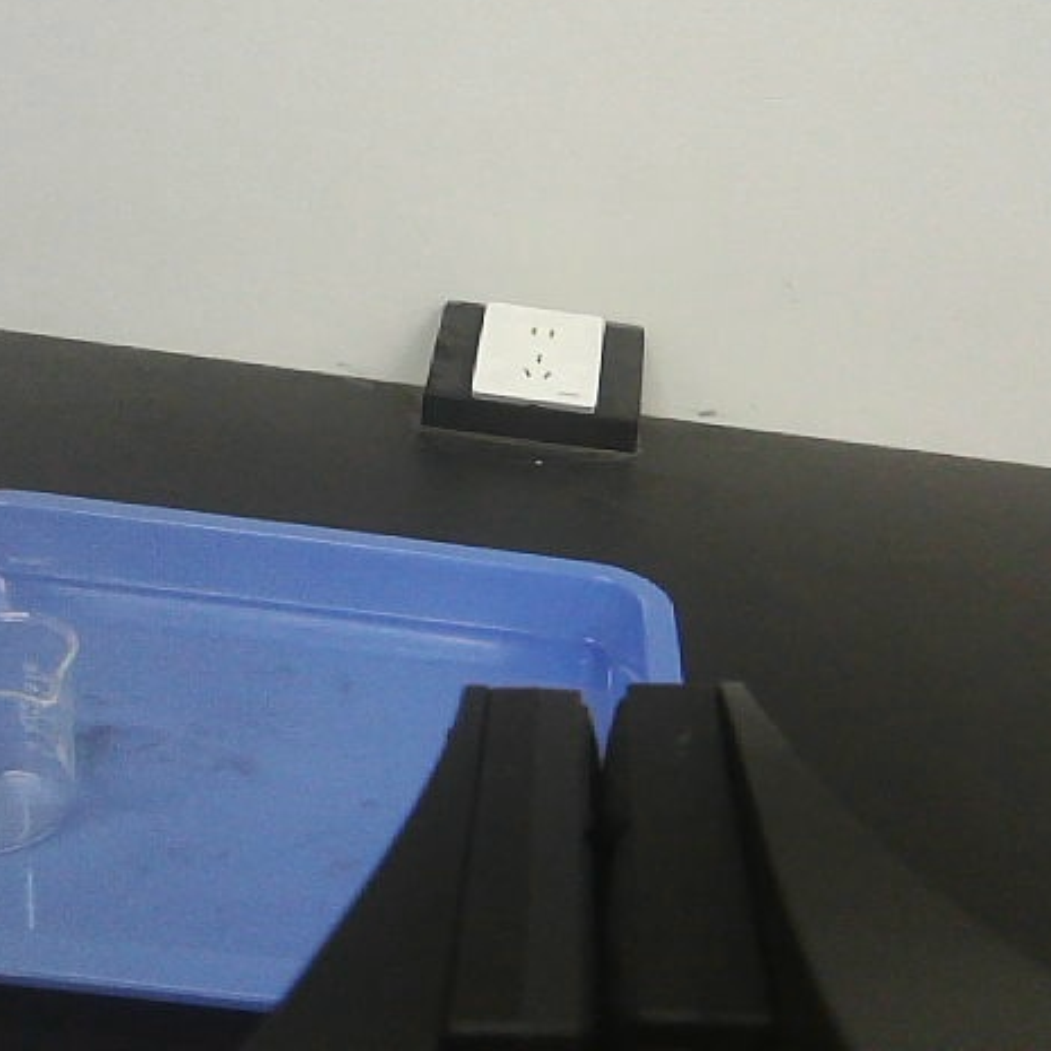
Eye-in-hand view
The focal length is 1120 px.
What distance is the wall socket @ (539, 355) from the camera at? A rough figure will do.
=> 30 inches.
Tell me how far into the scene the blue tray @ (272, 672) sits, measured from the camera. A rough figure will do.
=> 18 inches.
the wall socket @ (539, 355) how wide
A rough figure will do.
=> 3 inches.
